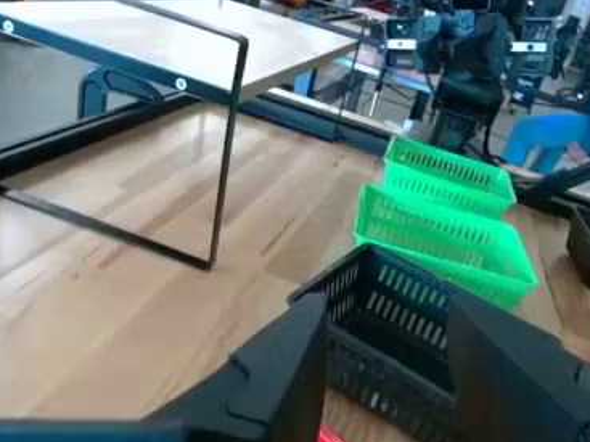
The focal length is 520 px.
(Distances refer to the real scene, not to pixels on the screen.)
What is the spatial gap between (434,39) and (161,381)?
0.443 m

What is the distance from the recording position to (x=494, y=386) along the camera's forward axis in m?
0.079

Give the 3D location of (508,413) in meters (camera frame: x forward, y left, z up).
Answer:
(0.074, -0.032, -0.029)

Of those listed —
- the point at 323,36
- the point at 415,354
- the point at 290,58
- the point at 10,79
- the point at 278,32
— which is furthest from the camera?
the point at 10,79

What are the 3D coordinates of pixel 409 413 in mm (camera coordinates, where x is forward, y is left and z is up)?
(305, -69, -116)

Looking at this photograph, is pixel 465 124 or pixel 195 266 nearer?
pixel 195 266

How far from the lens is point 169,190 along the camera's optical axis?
1.704 ft

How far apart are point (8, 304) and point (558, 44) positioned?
0.551 metres

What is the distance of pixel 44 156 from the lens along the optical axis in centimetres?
51.4

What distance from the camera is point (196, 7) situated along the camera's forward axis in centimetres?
62.0

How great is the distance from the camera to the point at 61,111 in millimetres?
3062

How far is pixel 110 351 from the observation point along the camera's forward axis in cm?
32.3

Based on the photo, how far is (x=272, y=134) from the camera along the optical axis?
73.6 cm

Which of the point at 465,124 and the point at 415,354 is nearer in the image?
the point at 415,354

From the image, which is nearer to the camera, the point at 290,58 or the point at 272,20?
the point at 290,58

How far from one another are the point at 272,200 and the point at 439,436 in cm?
31.3

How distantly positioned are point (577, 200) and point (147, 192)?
0.589 meters

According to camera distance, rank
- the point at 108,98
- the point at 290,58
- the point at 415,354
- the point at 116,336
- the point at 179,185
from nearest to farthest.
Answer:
the point at 116,336
the point at 415,354
the point at 290,58
the point at 179,185
the point at 108,98

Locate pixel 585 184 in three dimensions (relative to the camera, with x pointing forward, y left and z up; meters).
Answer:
(0.716, -0.423, 0.054)

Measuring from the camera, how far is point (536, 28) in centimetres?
53.2

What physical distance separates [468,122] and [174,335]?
520mm

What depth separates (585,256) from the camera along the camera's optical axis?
0.534 metres

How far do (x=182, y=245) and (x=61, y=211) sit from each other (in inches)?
4.05
